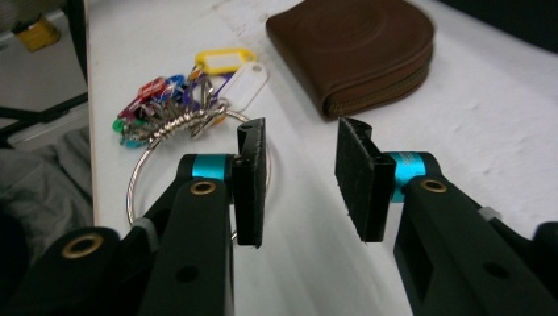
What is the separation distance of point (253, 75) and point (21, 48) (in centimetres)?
253.2

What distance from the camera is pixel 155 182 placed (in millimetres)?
178

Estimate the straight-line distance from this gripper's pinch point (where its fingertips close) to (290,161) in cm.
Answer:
5.2

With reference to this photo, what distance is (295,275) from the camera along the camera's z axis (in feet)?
0.42

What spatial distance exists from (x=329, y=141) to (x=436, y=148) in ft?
0.18

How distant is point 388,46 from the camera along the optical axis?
161 mm

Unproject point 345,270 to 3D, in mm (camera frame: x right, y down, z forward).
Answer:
(29, 49, 124)

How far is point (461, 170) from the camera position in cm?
13.8

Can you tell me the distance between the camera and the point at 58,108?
137.2cm

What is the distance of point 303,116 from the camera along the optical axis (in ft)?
0.60

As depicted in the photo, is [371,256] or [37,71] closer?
[371,256]

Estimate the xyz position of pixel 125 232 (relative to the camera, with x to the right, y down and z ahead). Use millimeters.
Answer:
(-87, 42, 162)

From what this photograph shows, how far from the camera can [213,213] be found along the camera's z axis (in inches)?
2.60

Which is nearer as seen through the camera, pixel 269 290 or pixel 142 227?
pixel 142 227

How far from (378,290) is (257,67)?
0.554ft

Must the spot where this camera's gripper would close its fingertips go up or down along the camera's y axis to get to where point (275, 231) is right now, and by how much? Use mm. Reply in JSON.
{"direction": "down", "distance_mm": 28}

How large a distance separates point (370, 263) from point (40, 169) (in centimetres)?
38.4

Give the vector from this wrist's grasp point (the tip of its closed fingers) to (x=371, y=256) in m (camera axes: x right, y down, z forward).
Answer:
(0.032, 0.035, 0.013)

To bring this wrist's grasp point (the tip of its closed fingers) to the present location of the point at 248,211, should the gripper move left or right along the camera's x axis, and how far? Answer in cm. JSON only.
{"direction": "left", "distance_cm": 1.7}

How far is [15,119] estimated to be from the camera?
1319 millimetres

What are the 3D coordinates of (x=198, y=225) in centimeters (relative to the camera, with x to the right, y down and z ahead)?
(-1.8, 1.5, 6.3)

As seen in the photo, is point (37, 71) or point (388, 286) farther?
point (37, 71)

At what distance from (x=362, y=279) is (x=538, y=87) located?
14.5 cm

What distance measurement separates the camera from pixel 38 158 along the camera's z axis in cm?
34.1

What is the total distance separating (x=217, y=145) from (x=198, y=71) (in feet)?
0.20

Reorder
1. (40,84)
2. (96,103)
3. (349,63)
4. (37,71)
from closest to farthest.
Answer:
(349,63) < (96,103) < (40,84) < (37,71)

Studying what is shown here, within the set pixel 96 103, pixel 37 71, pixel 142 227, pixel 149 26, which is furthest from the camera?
pixel 37 71
